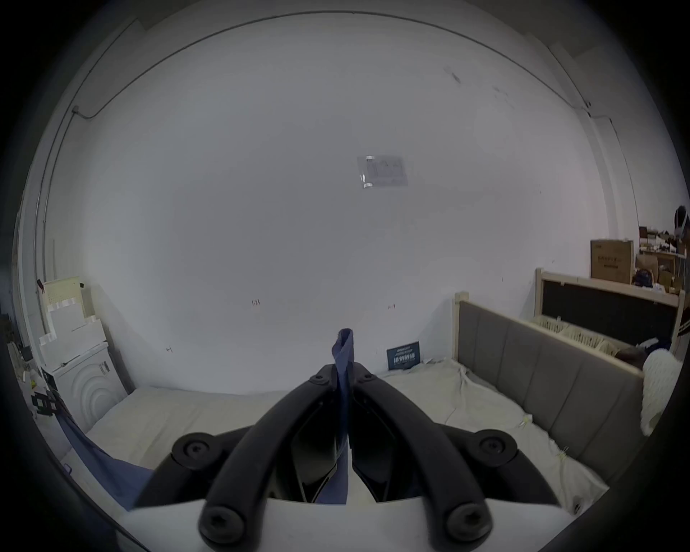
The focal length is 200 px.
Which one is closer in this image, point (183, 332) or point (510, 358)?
point (510, 358)

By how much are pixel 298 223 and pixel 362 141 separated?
1.661ft

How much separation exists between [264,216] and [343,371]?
2.860ft

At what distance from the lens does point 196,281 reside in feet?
2.69

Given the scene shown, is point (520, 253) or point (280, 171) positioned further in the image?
point (520, 253)

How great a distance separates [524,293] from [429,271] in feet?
2.71

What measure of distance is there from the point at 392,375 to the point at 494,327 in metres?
0.51

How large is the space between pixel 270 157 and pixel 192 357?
1105mm

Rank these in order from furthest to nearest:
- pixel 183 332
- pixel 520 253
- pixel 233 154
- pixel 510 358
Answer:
pixel 520 253, pixel 183 332, pixel 233 154, pixel 510 358

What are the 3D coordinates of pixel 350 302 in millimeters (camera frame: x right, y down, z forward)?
(24, 118, 910)

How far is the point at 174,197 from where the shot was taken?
0.76 m

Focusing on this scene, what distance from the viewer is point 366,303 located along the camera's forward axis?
91.8 centimetres

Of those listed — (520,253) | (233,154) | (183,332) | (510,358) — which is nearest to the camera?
(510,358)

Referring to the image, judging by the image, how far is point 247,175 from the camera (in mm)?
800

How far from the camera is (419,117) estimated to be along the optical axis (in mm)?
842

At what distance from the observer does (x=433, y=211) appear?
0.91 m

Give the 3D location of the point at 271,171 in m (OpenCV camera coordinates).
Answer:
(-0.336, -0.476, 0.811)

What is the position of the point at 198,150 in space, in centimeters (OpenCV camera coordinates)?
(-75.7, -65.1, 74.4)

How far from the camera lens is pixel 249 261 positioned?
84.3 centimetres

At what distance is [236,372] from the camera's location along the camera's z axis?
2.881ft

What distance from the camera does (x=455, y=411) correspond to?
0.55 metres

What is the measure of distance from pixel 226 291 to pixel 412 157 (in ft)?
3.61
